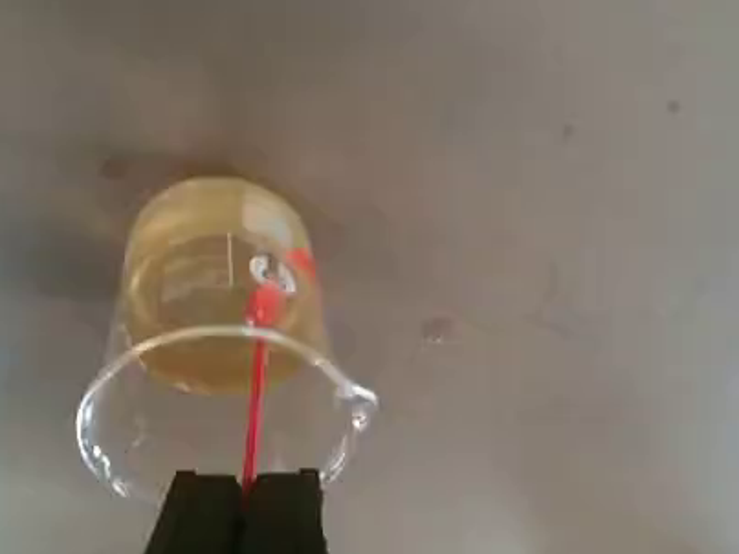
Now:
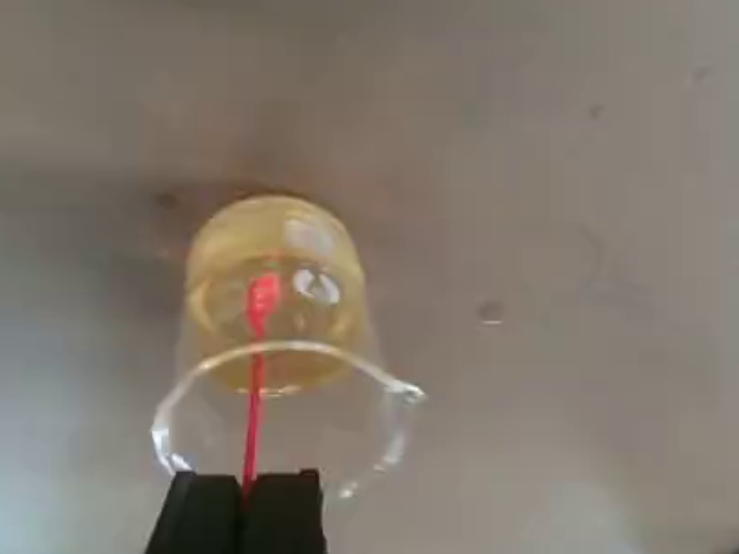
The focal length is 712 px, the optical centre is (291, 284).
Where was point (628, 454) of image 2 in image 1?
[550, 488]
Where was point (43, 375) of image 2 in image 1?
out of view
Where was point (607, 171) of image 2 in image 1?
[570, 194]
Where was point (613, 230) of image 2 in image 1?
[567, 256]
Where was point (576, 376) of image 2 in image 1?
[511, 404]
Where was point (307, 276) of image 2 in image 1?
[262, 262]
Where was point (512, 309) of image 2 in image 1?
[458, 327]
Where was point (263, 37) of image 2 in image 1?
[239, 2]
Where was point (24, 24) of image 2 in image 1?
out of view
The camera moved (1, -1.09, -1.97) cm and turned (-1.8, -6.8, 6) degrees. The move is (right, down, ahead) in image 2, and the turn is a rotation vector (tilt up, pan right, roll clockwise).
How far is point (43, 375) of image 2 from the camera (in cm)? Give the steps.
Match in image 1: out of view, so can't triangulate
Estimated depth ≈ 33.0 cm
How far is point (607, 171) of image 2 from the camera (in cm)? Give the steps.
Match in image 1: (570, 194)
Lens distortion: small
Corrected for the turn = (570, 194) rotated by (1.8, 6.8, -6) degrees = (661, 130)
Shift in x = 661 − 607 = 54 px
Pixels from centre = 661 − 291 = 370 px
Depth = (focal length × move right − pixels from centre × move ahead) ÷ shift = (712 × 1 − 370 × (-1.97)) ÷ 54 = (712 − (-728.9)) ÷ 54 = 1440.9 ÷ 54 = 26.7 cm
